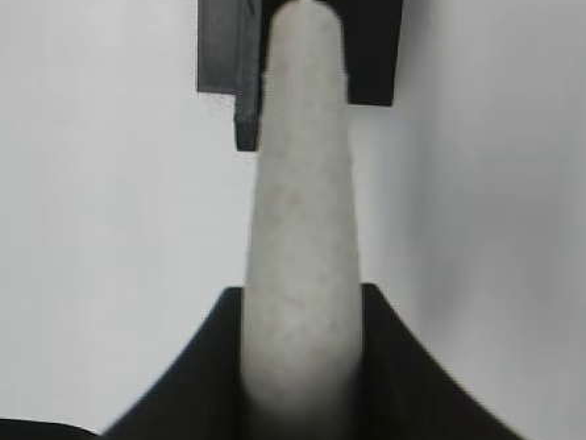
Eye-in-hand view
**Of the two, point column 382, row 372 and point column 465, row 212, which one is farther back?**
point column 465, row 212

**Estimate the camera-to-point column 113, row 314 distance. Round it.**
29 centimeters

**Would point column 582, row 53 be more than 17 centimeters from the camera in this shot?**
yes

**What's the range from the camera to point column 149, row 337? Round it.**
30 centimeters

